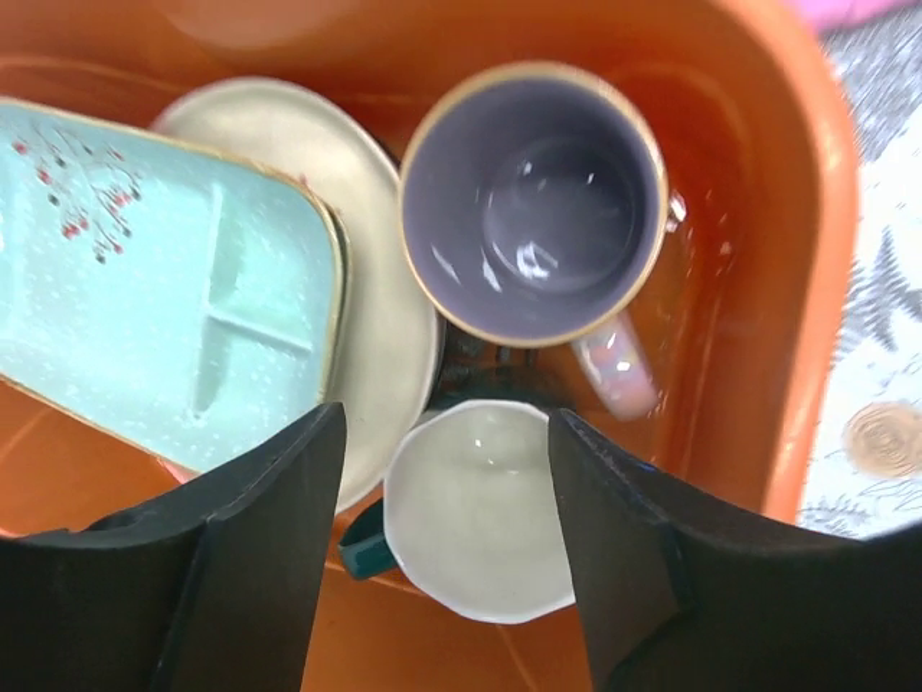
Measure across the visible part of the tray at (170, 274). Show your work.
Actual size ≈ 13.2 cm
Opposite edges: (115, 435), (187, 148)
Size in pixels = sqrt((187 - 115)^2 + (435 - 148)^2) = 296 px
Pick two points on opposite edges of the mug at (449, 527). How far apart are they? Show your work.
Actual size ≈ 7.2 cm
Opposite edges: (433, 419), (462, 614)
Size in pixels = sqrt((462 - 433)^2 + (614 - 419)^2) = 197 px
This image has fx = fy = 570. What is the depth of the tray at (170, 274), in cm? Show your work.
Distance = focal length * actual size / size in pixels = 570 * 13.2 / 296 = 25.4 cm
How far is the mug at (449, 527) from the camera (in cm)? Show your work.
Distance = focal length * actual size / size in pixels = 570 * 7.2 / 197 = 20.8 cm
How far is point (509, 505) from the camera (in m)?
0.208
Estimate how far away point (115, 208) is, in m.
0.258
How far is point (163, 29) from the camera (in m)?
0.223
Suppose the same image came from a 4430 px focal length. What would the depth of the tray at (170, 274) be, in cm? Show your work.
Distance = focal length * actual size / size in pixels = 4430 * 13.2 / 296 = 197.6 cm
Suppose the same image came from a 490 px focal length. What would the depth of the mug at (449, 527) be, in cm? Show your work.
Distance = focal length * actual size / size in pixels = 490 * 7.2 / 197 = 17.9 cm
